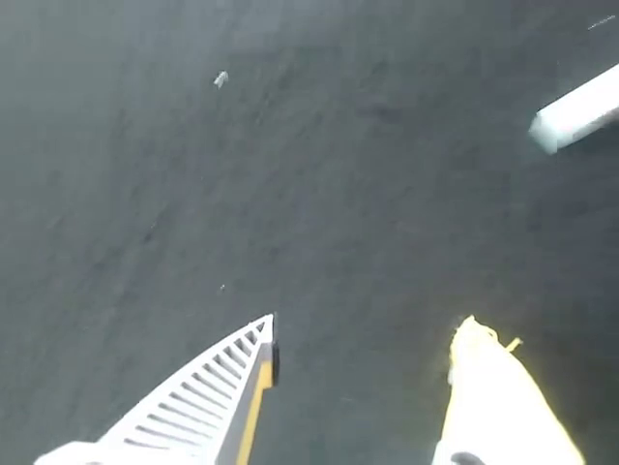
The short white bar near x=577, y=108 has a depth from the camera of 0.20 metres.
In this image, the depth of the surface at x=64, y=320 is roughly 0.25 metres.
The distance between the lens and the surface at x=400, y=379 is 0.20 metres.
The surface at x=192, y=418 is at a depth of 0.09 metres.
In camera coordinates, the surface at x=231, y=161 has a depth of 0.26 metres.
